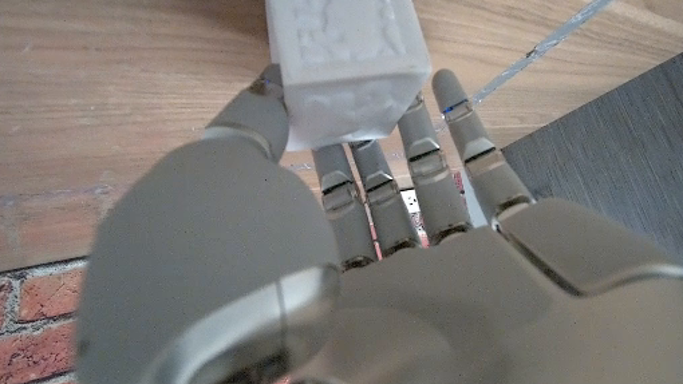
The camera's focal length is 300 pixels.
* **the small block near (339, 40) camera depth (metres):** 0.095
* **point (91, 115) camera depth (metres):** 0.177
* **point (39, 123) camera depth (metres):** 0.174
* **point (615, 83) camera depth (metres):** 0.322
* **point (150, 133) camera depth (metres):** 0.206
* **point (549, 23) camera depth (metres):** 0.186
